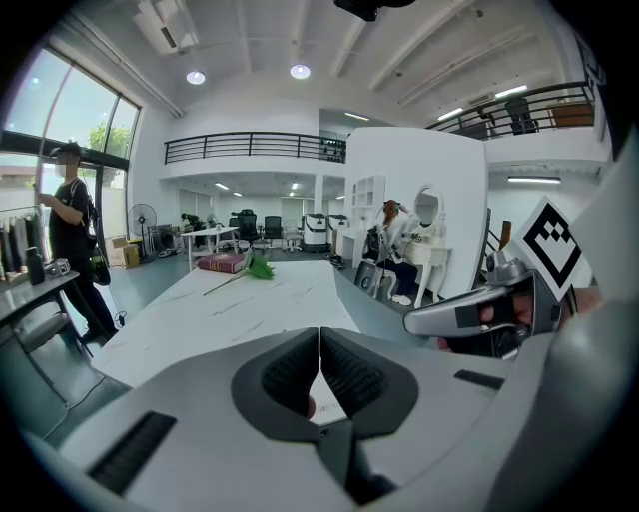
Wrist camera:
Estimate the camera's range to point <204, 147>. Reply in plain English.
Point <204, 147> lies at roughly 3.43 metres from the camera.
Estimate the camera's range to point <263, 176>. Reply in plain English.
Point <263, 176> lies at roughly 4.64 metres from the camera.
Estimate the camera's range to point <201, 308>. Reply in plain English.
Point <201, 308> lies at roughly 0.36 metres from the camera.
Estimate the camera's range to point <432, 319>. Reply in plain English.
Point <432, 319> lies at roughly 0.12 metres from the camera.
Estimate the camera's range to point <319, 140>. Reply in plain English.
Point <319, 140> lies at roughly 4.42 metres from the camera.
